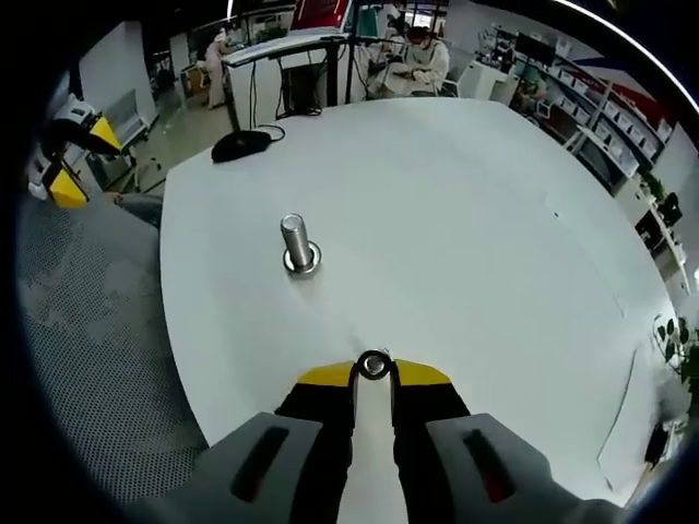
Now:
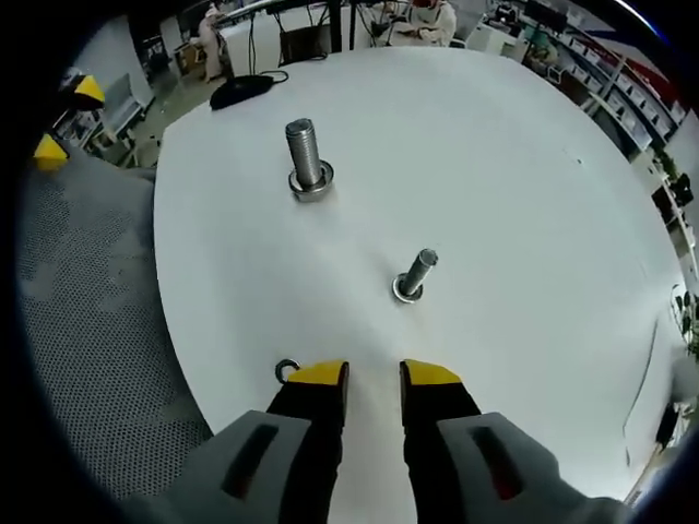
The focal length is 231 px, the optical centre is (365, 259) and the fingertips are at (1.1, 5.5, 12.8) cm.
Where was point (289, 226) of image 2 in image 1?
[284, 299]
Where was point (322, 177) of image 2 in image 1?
[312, 259]
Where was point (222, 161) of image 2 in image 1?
[224, 223]
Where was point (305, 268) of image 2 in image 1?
[297, 336]
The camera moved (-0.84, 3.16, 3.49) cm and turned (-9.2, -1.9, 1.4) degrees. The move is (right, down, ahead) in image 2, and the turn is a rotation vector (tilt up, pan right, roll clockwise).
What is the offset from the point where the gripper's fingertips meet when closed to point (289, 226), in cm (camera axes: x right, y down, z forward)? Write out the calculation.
Match in image 1: (284, 299)
Lens distortion: too large to triangulate
Estimated depth ≈ 17.2 cm
Right of the camera ≈ -5.9 cm
Down from the camera ≈ -2.6 cm
Offset = (right, down, depth) − fingertips = (-5.9, -2.6, 17.2) − (1.1, 5.5, 12.8) = (-7.0, -8.1, 4.4) cm
Between the fingers? no
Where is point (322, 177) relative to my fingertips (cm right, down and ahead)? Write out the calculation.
Match in image 1: (312, 259)
Lens distortion: too large to triangulate
Estimated depth ≈ 17.0 cm
Right of the camera ≈ -3.3 cm
Down from the camera ≈ -6.4 cm
Offset = (right, down, depth) − fingertips = (-3.3, -6.4, 17.0) − (1.1, 5.5, 12.8) = (-4.4, -11.9, 4.2) cm
Between the fingers? no
